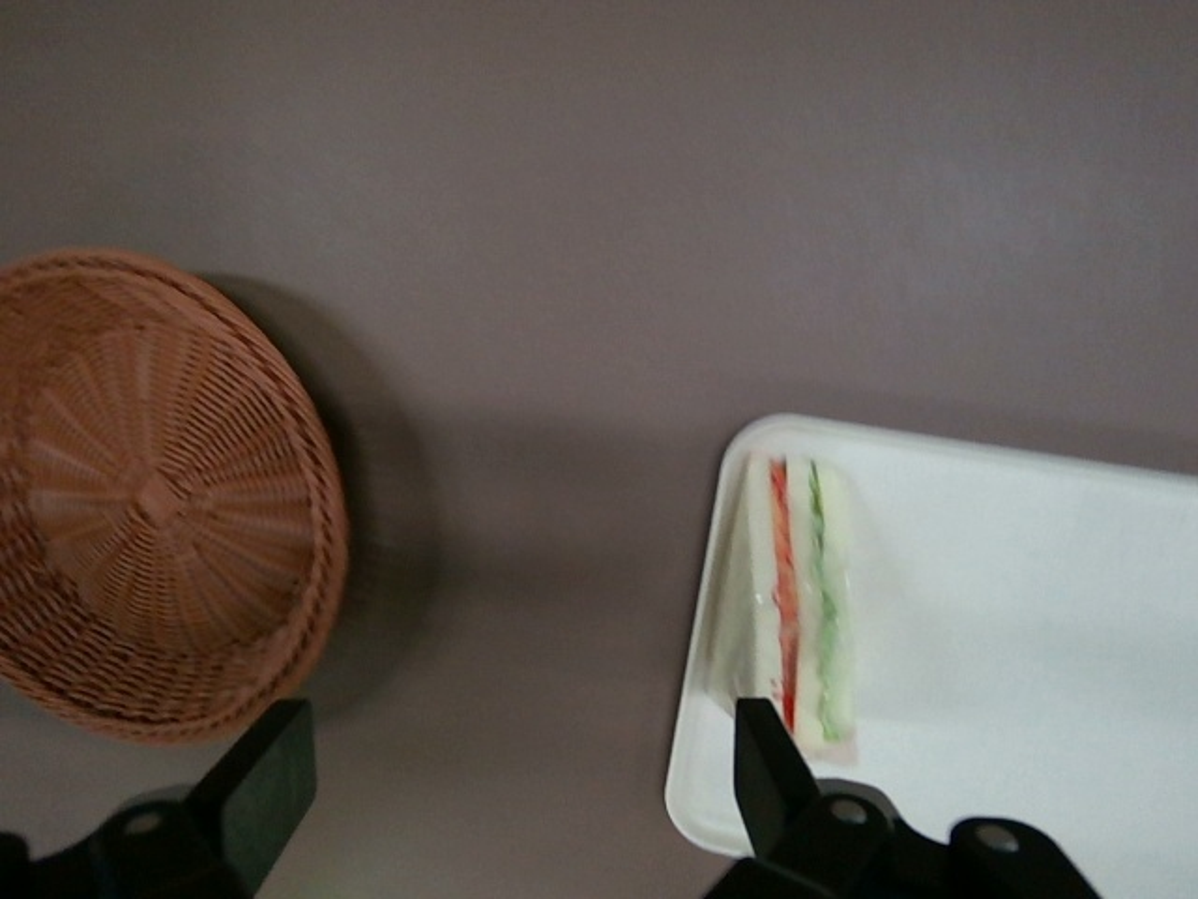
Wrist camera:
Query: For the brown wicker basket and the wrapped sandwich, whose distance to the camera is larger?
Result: That's the brown wicker basket.
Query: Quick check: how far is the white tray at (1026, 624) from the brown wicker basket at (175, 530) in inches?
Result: Around 19.7 in, point to point.
